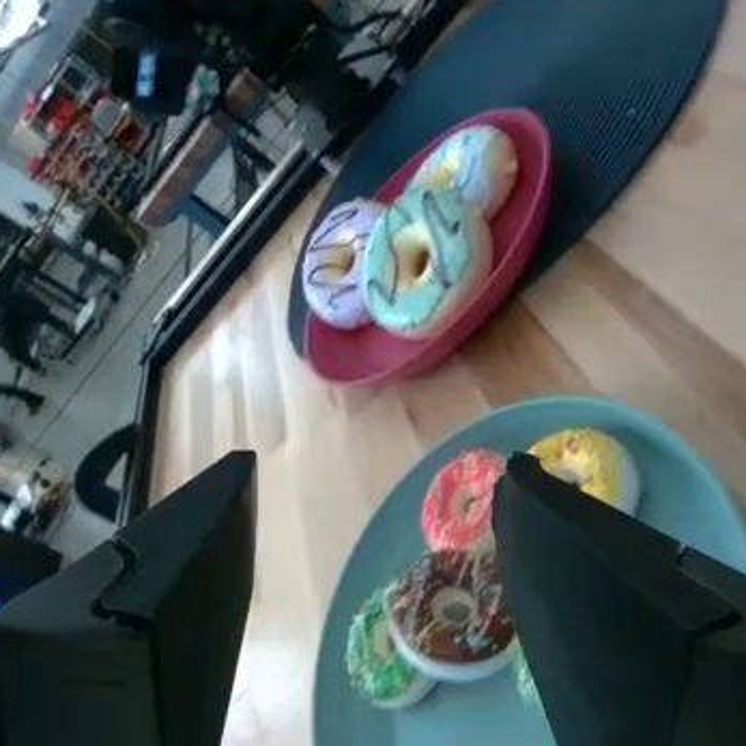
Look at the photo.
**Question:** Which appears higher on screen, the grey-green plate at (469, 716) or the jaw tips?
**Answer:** The jaw tips are higher in the image.

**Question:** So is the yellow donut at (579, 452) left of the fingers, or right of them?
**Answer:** Right, I think.

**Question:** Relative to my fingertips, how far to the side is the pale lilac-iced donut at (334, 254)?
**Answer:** 4mm left, more or less.

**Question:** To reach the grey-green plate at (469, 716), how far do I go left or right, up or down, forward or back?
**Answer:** 43mm right, 151mm down and 99mm forward to get there.

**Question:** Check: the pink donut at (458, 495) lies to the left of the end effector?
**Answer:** no

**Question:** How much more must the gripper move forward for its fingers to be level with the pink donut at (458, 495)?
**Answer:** About 160mm, forward only.

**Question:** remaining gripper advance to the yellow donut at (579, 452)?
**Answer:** 131mm along the approach axis.

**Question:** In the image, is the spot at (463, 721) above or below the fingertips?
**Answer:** The spot at (463, 721) appears below the fingertips in the image.

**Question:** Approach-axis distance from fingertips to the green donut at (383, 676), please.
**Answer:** It's 119mm.

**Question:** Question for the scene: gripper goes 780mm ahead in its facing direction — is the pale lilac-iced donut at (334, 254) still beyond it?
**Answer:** no

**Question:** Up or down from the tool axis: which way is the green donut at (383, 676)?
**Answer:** For pointing at the green donut at (383, 676), the required vertical shift in the end effector's frame is down.

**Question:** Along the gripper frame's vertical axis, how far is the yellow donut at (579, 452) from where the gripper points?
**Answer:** In the gripper's frame, the vertical correction needed to align with the yellow donut at (579, 452) is 59mm down.

